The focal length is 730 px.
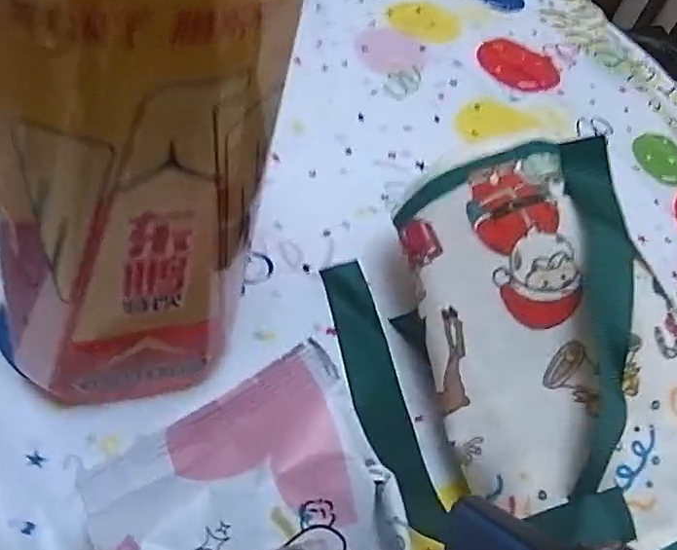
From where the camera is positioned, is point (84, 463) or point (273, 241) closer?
point (84, 463)

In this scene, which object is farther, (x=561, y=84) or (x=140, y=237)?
(x=561, y=84)

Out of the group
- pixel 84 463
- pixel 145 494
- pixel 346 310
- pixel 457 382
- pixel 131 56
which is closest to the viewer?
pixel 131 56

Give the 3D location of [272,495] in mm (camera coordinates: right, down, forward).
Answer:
(-15, 51, 163)

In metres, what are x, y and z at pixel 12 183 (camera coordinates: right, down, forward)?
(-0.065, -0.019, 0.134)

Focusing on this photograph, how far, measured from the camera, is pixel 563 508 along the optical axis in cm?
18.3

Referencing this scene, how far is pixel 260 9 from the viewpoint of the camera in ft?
0.384

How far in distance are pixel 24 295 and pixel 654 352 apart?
0.567 ft

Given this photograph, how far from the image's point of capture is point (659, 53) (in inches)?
37.27

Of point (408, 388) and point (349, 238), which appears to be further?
point (349, 238)

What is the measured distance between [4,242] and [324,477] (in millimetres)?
93

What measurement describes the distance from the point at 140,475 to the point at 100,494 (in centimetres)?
1.5

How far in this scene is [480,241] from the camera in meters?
0.215

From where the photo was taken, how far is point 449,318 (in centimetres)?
21.6

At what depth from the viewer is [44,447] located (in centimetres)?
18.9

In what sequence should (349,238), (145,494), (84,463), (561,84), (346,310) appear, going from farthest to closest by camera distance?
(561,84) > (349,238) > (346,310) > (84,463) > (145,494)

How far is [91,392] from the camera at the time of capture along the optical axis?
0.641 ft

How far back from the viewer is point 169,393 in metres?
0.210

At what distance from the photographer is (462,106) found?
1.094 ft

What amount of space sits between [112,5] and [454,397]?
0.495 feet

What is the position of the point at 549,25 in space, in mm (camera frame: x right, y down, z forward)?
(131, -151, 411)

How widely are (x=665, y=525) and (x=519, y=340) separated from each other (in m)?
0.069

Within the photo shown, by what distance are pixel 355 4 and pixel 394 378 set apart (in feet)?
0.717
